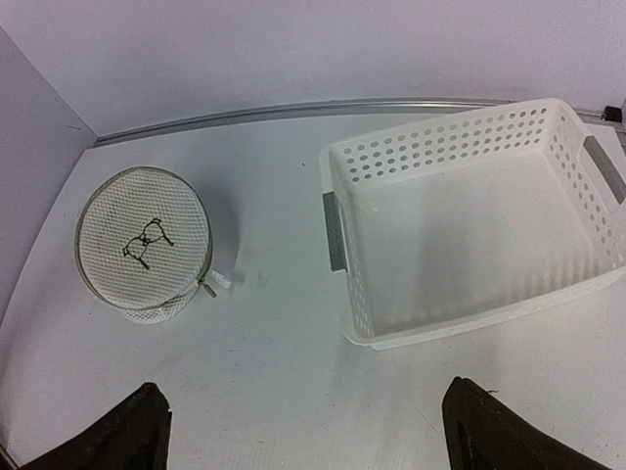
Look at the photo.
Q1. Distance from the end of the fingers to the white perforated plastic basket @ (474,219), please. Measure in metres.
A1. 0.312

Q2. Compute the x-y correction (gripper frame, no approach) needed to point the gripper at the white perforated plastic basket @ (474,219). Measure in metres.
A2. 0.184 right / 0.045 down

